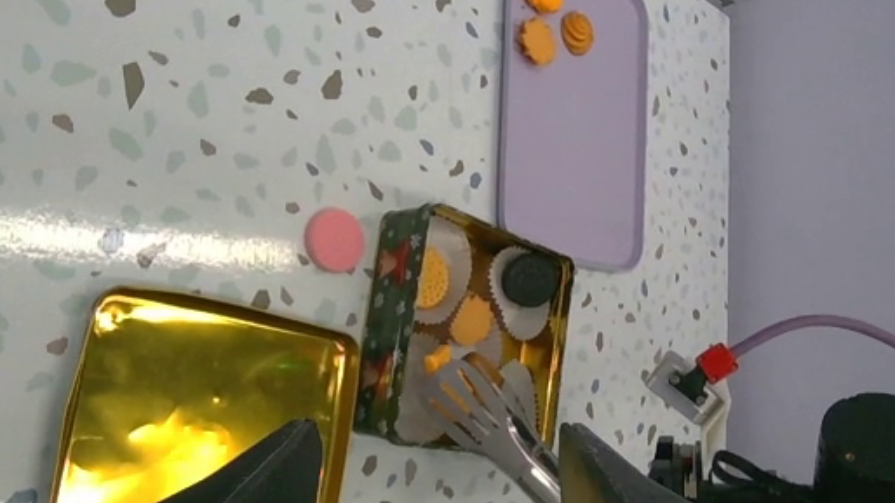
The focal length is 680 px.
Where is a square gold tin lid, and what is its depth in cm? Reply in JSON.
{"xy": [187, 378], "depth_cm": 40.4}
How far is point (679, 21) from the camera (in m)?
0.818
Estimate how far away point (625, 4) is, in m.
0.727
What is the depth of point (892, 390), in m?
0.800
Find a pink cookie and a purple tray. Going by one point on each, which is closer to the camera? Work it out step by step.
Pink cookie: pixel (333, 234), depth ~ 47.2 cm
Purple tray: pixel (573, 112), depth ~ 66.4 cm
Depths: 47.2 < 66.4
Closer to the camera: pink cookie
